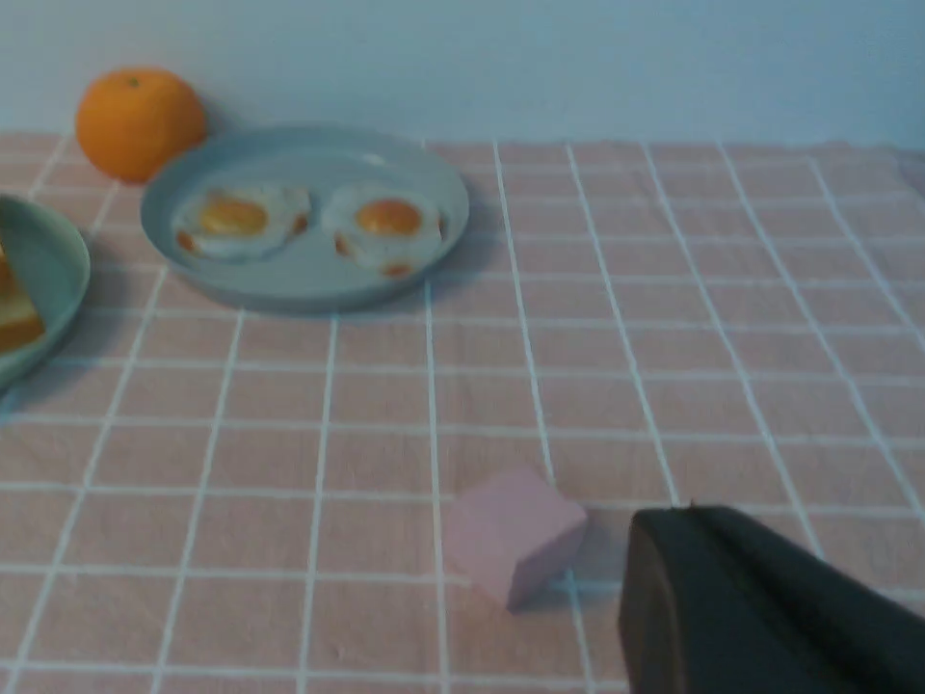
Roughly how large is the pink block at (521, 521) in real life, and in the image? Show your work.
True size: about 4.4 cm
Edge pixels: (470, 577), (552, 489)
Apparent size = sqrt((552 - 470)^2 + (577 - 489)^2) = 120 px
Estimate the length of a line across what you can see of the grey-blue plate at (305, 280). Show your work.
True size: about 18.7 cm
Edge pixels: (141, 218), (467, 218)
Apparent size = 467 - 141 = 326 px
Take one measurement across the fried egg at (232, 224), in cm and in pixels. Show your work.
True size: about 7.7 cm
Edge pixels: (175, 228), (307, 219)
Apparent size = sqrt((307 - 175)^2 + (228 - 219)^2) = 132 px
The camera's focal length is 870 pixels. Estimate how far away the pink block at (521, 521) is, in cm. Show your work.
Depth = focal length * true size / apparent size = 870 * 4.4 / 120 = 31.9 cm
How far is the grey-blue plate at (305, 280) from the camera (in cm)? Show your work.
Depth = focal length * true size / apparent size = 870 * 18.7 / 326 = 49.9 cm
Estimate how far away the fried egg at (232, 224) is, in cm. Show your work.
Depth = focal length * true size / apparent size = 870 * 7.7 / 132 = 50.8 cm
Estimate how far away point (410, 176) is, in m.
0.55
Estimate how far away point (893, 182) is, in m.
0.55
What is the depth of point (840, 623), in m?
0.08
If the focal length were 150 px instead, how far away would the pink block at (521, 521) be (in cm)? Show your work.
Depth = focal length * true size / apparent size = 150 * 4.4 / 120 = 5.5 cm
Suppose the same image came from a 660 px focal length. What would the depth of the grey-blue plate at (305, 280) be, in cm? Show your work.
Depth = focal length * true size / apparent size = 660 * 18.7 / 326 = 37.9 cm
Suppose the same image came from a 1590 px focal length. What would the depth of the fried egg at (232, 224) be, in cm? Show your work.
Depth = focal length * true size / apparent size = 1590 * 7.7 / 132 = 92.8 cm
